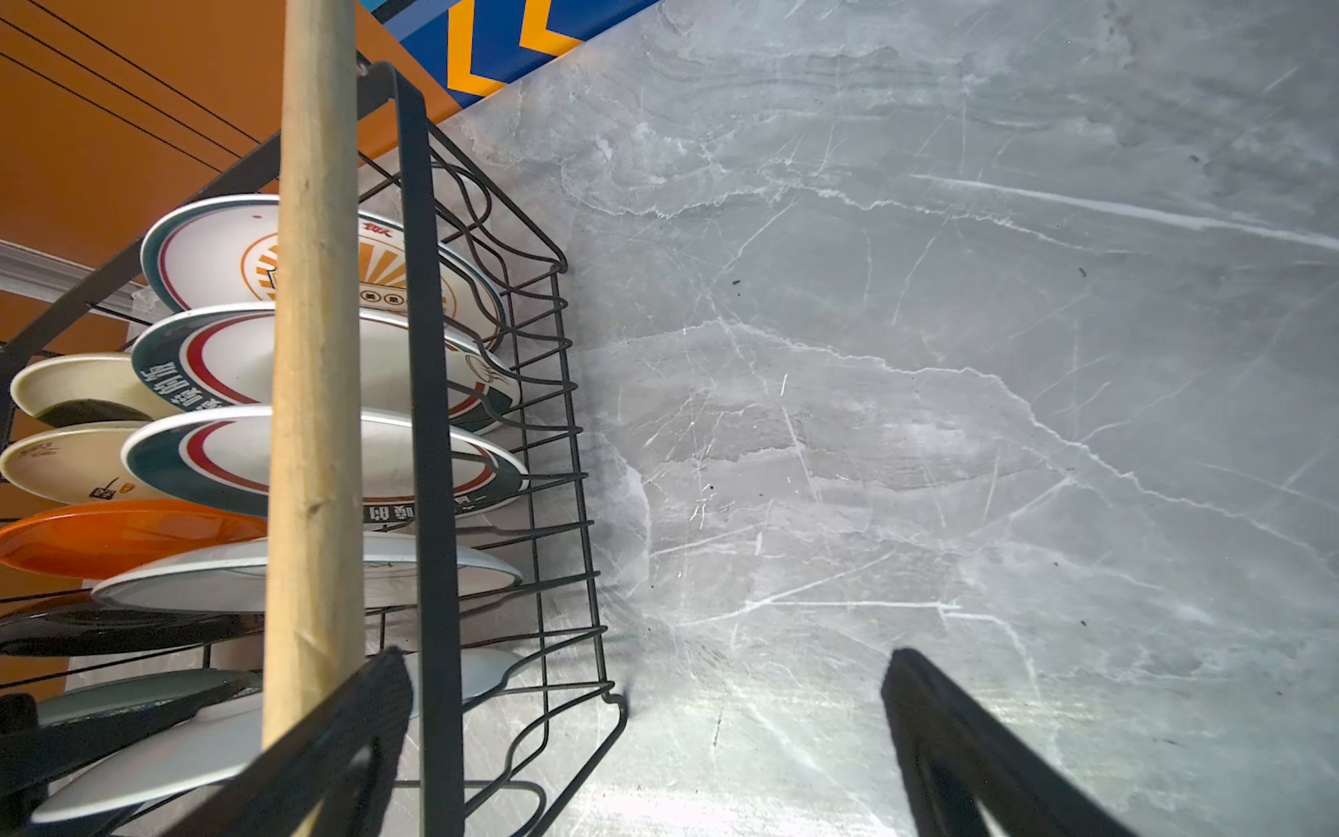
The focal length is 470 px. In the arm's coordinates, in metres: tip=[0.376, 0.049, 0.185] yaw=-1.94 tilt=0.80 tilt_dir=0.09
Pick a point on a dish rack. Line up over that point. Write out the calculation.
Dish rack: pixel (504, 765)
Where the gripper would land: (782, 579)
Gap right in the picture: about -0.177 m
Gap up in the picture: about -0.110 m
Picture right, in the arm's axes = (cos(yaw), sin(yaw)) = (cos(-1.94), sin(-1.94)) = (-0.361, -0.933)
Picture up, in the arm's axes = (-sin(yaw), cos(yaw)) = (0.933, -0.361)
Move = gap right * picture right + gap up * picture up = -0.177 * (-0.361, -0.933) + (-0.110) * (0.933, -0.361) = (-0.039, 0.205) m
New position = tip + move = (0.376, 0.049) + (-0.039, 0.205) = (0.337, 0.254) m
Distance to move = sqrt((-0.039)^2 + 0.205^2) = 0.209 m
Lined up before the move (within 0.02 m)? 0.209 >= 0.02, so no
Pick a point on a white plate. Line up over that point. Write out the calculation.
White plate: pixel (197, 455)
Where the gripper would land: (782, 579)
Gap right in the picture: about -0.251 m
Gap up in the picture: about 0.057 m
Picture right, in the arm's axes = (cos(yaw), sin(yaw)) = (cos(-1.94), sin(-1.94)) = (-0.361, -0.933)
Picture up, in the arm's axes = (-sin(yaw), cos(yaw)) = (0.933, -0.361)
Move = gap right * picture right + gap up * picture up = -0.251 * (-0.361, -0.933) + 0.057 * (0.933, -0.361) = (0.144, 0.214) m
New position = tip + move = (0.376, 0.049) + (0.144, 0.214) = (0.520, 0.263) m
Distance to move = sqrt(0.144^2 + 0.214^2) = 0.258 m
Lined up before the move (within 0.02 m)? 0.258 >= 0.02, so no
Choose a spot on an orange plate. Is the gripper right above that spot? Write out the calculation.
Orange plate: pixel (95, 538)
Where the gripper would land: (782, 579)
Gap right in the picture: about -0.433 m
Gap up in the picture: about 0.018 m
Picture right, in the arm's axes = (cos(yaw), sin(yaw)) = (cos(-1.94), sin(-1.94)) = (-0.361, -0.933)
Picture up, in the arm's axes = (-sin(yaw), cos(yaw)) = (0.933, -0.361)
Move = gap right * picture right + gap up * picture up = -0.433 * (-0.361, -0.933) + 0.018 * (0.933, -0.361) = (0.173, 0.397) m
New position = tip + move = (0.376, 0.049) + (0.173, 0.397) = (0.549, 0.446) m
Distance to move = sqrt(0.173^2 + 0.397^2) = 0.433 m
Lined up (within 0.02 m)? 0.433 >= 0.02, so no
